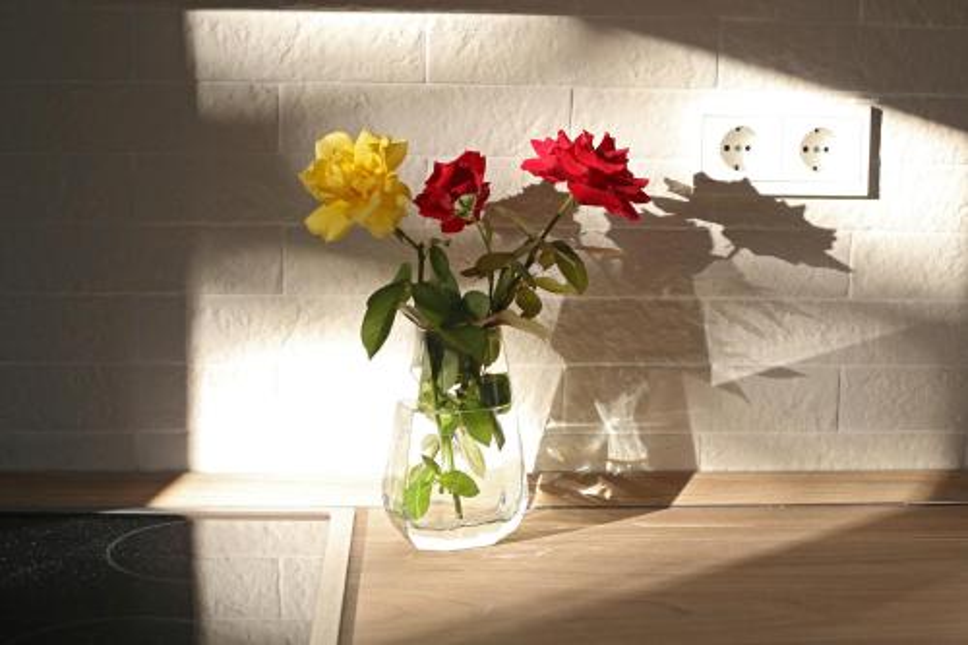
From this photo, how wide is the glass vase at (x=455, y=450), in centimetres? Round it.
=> 11
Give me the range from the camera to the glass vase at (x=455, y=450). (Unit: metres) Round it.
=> 1.66
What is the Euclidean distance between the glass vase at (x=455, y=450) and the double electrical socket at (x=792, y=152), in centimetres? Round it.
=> 44
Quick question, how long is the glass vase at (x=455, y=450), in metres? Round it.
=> 0.17
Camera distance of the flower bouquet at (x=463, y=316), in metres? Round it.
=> 1.65
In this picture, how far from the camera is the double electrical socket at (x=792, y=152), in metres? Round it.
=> 1.83
